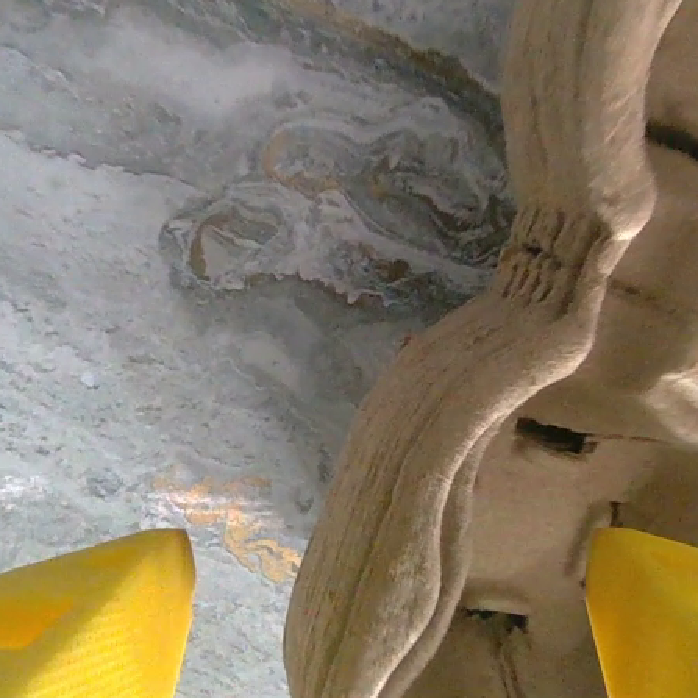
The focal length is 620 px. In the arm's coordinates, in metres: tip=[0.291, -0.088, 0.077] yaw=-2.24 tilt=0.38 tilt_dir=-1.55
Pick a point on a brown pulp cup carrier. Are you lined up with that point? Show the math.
Brown pulp cup carrier: at (434, 473)
Going straight down, the gripper lands at: (389, 565)
Gap right in the image ≈ 0.006 m
Gap up in the image ≈ 0.015 m
Image right, in the arm's axes = (cos(yaw), sin(yaw)) = (cos(-2.24), sin(-2.24)) = (-0.620, -0.784)
Image up, in the arm's axes = (-sin(yaw), cos(yaw)) = (0.784, -0.620)
Move = gap right × image right + gap up × image up = 0.006 × (-0.620, -0.784) + 0.015 × (0.784, -0.620) = (0.008, -0.014) m
New position = tip + move = (0.291, -0.088) + (0.008, -0.014) = (0.299, -0.102) m
Length of the move = √(0.008² + (-0.014)²) = 0.016 m
Lined up (within 0.02 m)? 0.016 < 0.02, so yes
